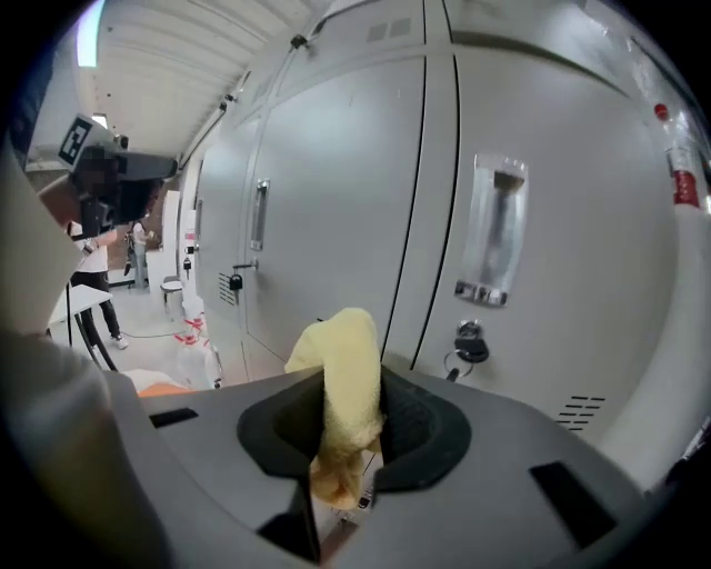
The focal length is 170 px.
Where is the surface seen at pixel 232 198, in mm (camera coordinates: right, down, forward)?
(-241, -164, 262)

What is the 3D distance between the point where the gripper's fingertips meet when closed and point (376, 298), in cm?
6.6

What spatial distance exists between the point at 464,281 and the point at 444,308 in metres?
0.026

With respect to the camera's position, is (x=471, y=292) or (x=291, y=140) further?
(x=291, y=140)

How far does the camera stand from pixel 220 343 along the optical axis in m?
0.390

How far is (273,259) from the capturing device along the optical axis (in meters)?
0.220

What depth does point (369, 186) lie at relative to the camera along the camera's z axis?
0.142 metres

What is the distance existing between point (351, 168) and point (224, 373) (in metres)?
0.672

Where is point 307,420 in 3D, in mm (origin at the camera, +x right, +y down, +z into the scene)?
(-26, 73, 72)

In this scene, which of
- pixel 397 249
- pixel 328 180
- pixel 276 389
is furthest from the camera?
pixel 328 180

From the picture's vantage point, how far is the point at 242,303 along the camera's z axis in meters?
0.284

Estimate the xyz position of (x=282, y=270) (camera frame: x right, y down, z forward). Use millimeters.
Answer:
(-99, -16, 213)

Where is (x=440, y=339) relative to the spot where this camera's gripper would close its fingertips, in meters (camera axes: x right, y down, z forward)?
(0.077, -0.005, 0.022)

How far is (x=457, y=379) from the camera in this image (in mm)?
123

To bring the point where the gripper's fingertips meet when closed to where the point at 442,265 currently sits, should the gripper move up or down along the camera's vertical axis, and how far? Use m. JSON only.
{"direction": "up", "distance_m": 0.067}

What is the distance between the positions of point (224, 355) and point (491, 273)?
0.601 metres

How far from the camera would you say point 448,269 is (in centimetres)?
12.0

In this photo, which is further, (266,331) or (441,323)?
(266,331)

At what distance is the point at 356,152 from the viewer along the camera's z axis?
14.2cm

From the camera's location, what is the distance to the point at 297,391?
70 millimetres

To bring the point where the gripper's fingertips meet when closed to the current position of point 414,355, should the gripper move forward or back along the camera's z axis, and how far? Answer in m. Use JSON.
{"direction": "forward", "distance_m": 0.035}

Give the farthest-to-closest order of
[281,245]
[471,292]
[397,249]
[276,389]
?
[281,245]
[397,249]
[471,292]
[276,389]

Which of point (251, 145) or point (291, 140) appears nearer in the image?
point (291, 140)

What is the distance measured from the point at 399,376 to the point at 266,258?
23.0cm

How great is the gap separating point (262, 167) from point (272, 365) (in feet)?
1.101

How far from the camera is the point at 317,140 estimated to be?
0.531 feet

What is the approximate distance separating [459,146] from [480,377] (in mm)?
193
